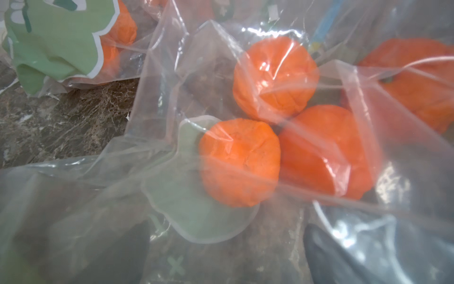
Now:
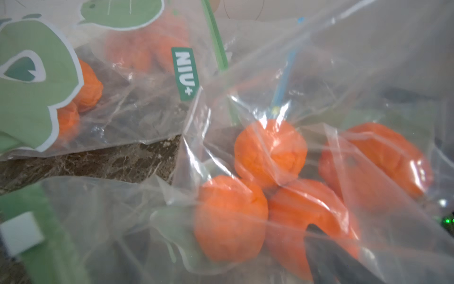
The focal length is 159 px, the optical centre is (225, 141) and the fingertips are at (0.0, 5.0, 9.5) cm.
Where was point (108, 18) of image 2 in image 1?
out of view
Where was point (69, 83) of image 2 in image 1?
[107, 12]
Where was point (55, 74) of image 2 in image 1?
[94, 4]
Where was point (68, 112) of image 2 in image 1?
[110, 40]
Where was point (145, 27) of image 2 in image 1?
out of view
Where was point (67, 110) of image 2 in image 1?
[109, 39]
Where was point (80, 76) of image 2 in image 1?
[116, 6]
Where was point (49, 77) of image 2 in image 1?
[89, 7]
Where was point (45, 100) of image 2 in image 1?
[89, 28]
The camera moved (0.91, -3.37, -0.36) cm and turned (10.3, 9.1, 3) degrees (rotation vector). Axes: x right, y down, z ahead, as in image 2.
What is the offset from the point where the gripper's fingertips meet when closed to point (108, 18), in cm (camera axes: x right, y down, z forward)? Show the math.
In image 1: out of view, so can't triangulate
Estimated depth ~ 18.2 cm
Right of the camera ~ -13.4 cm
Down from the camera ~ -13.2 cm
From the fingertips = (right, down, depth) - fingertips = (-13.4, -13.2, 18.2) - (0.0, 5.0, 9.5) = (-13.4, -18.2, 8.7) cm
Would the fingertips close on that exact spot? no
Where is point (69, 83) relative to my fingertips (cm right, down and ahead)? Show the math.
In image 1: (107, 12)
Lens distortion: small, but non-square pixels can throw off triangulation
Estimated depth ~ 17.3 cm
Right of the camera ~ -17.0 cm
Down from the camera ~ -5.9 cm
From the fingertips = (right, down, depth) - fingertips = (-17.0, -5.9, 17.3) - (0.0, 5.0, 9.5) = (-17.0, -10.9, 7.8) cm
Would the fingertips close on that exact spot? no
